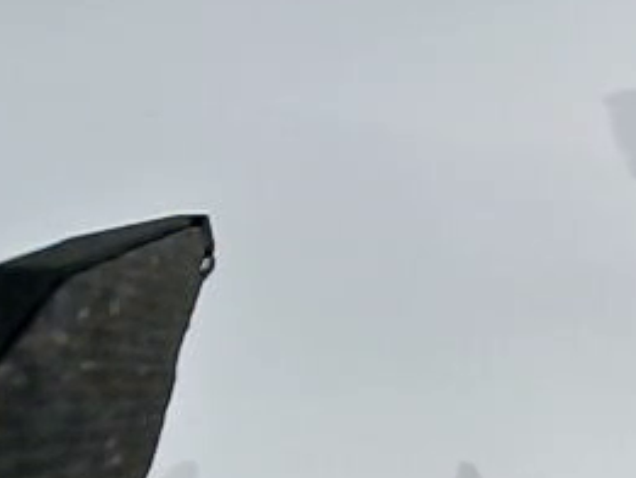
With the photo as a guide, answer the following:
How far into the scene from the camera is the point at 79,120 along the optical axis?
0.308 meters

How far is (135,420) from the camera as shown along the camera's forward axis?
85 millimetres

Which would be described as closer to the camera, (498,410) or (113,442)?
(113,442)

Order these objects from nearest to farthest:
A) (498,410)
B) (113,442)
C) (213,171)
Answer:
(113,442)
(498,410)
(213,171)

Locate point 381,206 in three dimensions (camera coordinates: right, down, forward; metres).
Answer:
(0.021, -0.011, 0.251)

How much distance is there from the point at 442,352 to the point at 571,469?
4.9 centimetres

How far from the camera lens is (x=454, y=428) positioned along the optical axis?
199 mm

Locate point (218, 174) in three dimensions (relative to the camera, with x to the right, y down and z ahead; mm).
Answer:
(-34, -23, 276)

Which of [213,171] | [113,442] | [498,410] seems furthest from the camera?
[213,171]

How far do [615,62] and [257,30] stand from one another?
15.0cm

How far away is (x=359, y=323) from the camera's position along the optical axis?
22.6 cm

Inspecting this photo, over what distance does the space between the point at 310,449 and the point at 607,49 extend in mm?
186

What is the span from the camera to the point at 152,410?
0.089 m

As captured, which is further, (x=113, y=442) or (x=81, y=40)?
(x=81, y=40)

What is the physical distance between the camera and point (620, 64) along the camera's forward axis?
0.266 metres

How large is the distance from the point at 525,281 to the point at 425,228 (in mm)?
39

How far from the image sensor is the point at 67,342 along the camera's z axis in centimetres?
7.4

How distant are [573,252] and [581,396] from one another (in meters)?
0.049

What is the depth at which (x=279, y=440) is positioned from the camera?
210mm

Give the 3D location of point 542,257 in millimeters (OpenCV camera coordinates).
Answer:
(70, 6, 224)

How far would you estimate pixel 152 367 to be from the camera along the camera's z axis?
0.089 m

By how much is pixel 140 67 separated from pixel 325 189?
0.357 feet
